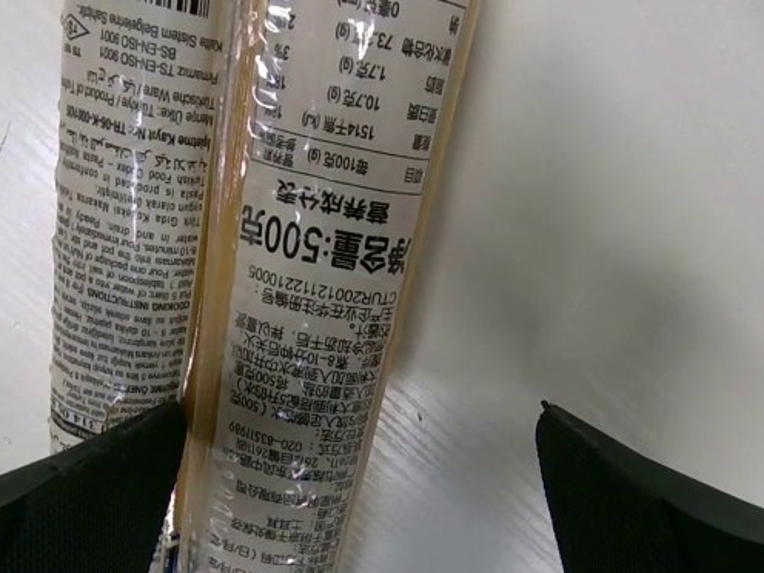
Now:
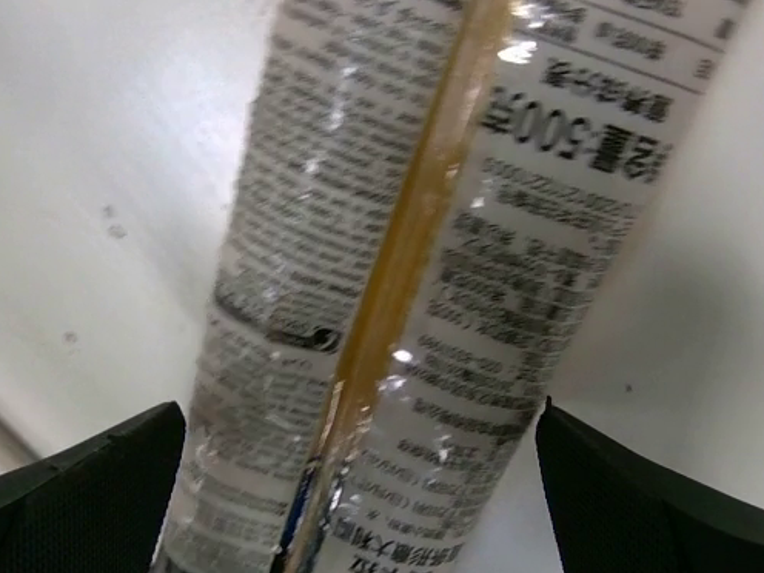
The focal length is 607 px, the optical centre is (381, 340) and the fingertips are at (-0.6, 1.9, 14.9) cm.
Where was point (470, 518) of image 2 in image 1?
out of view
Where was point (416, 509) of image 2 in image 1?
out of view
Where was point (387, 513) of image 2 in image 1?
out of view
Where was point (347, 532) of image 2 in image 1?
out of view
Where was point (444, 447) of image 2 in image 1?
[270, 522]
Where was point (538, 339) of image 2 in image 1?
[329, 417]
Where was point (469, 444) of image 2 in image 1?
[292, 517]
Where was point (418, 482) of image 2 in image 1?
[256, 557]
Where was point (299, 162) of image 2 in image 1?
[98, 290]
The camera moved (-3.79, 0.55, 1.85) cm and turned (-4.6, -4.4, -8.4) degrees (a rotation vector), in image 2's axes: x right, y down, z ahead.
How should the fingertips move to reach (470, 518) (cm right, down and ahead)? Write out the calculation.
Match in image 1: out of view, so can't triangulate
Estimated depth ≈ 16.5 cm
Right of the camera = (x - centre x) × depth / focal length = (470 - 381) × 16.5 / 607 = 2.4 cm
Down from the camera = (y - centre y) × depth / focal length = (518 - 340) × 16.5 / 607 = 4.8 cm
Offset = (right, down, depth) - fingertips = (2.4, 4.8, 16.5) - (-0.6, 1.9, 14.9) = (3.0, 2.9, 1.6) cm
If I closed now, would that point be between the fingertips? no
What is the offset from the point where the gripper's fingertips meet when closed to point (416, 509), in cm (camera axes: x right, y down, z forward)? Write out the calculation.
Match in image 1: out of view, so can't triangulate
Estimated depth ≈ 15.7 cm
Right of the camera = (x - centre x) × depth / focal length = (416 - 381) × 15.7 / 607 = 0.9 cm
Down from the camera = (y - centre y) × depth / focal length = (509 - 340) × 15.7 / 607 = 4.4 cm
Offset = (right, down, depth) - fingertips = (0.9, 4.4, 15.7) - (-0.6, 1.9, 14.9) = (1.5, 2.5, 0.8) cm
If I closed now, would that point be between the fingertips? no
